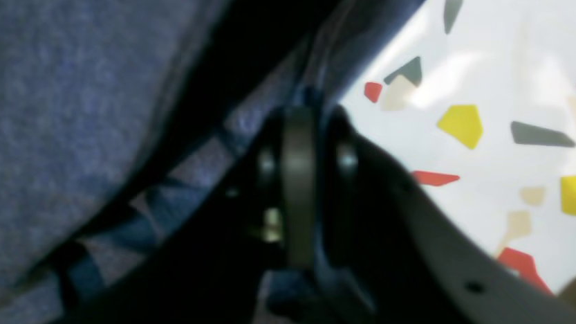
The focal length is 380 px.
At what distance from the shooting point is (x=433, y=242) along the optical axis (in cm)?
6.4

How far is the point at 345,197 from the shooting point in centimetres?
9.1

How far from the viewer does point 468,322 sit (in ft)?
0.164

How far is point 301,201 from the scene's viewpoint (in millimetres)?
94

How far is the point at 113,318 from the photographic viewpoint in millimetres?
56

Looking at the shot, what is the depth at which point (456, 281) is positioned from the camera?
56 mm

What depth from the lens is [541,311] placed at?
2.05 inches
